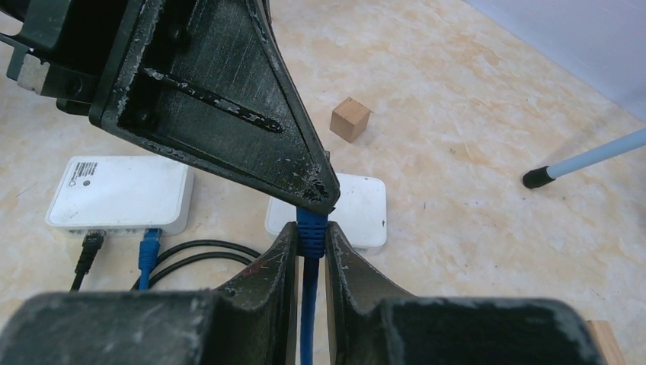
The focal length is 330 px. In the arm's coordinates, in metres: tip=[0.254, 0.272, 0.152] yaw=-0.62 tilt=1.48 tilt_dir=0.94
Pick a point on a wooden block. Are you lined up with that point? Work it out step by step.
Wooden block: at (350, 114)
Spot straight below the gripper: (314, 230)
Gap right in the picture ≈ 0.045 m
Gap up in the picture ≈ 0.185 m
Picture right, in the arm's axes = (cos(yaw), sin(yaw)) = (cos(-0.62), sin(-0.62)) = (0.814, -0.581)
Picture up, in the arm's axes = (-sin(yaw), cos(yaw)) = (0.581, 0.814)
Move = gap right × picture right + gap up × picture up = 0.045 × (0.814, -0.581) + 0.185 × (0.581, 0.814) = (0.144, 0.124) m
Goal = tip + move = (0.254, 0.272) + (0.144, 0.124) = (0.398, 0.396) m
Length of the move = √(0.144² + 0.124²) = 0.190 m
Lined up (within 0.02 m)? 0.190 ≥ 0.02, so no
